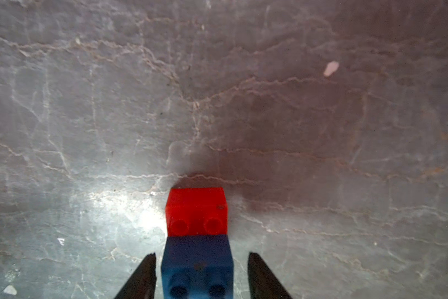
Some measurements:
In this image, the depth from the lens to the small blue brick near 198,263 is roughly 8 centimetres.
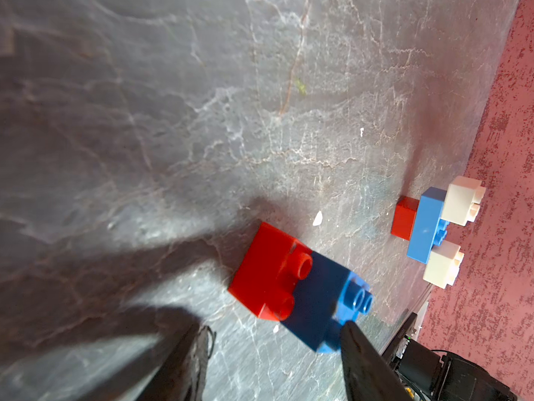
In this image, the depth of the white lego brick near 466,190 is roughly 21 centimetres.
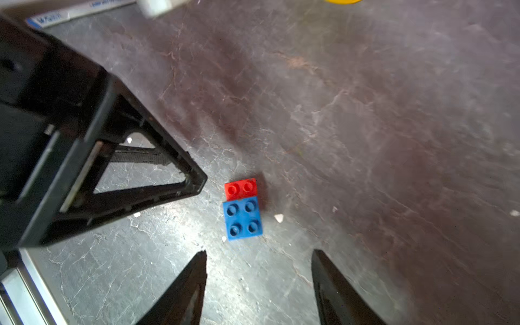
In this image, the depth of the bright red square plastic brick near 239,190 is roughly 18 centimetres.
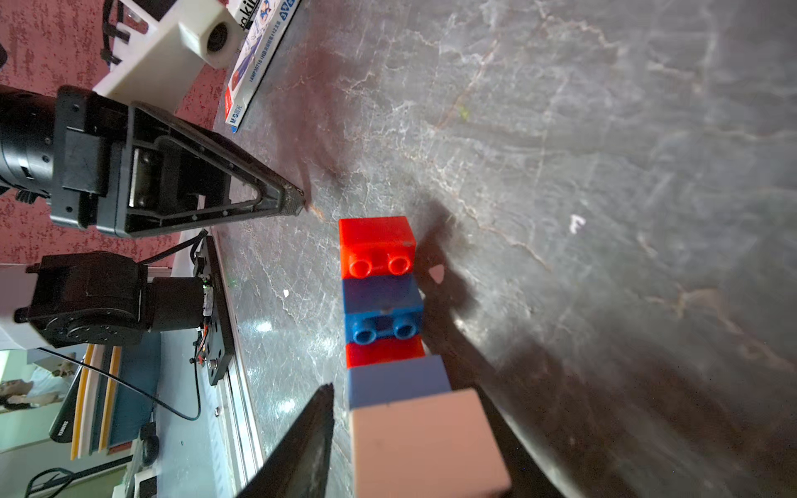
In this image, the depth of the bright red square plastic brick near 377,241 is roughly 11 centimetres.
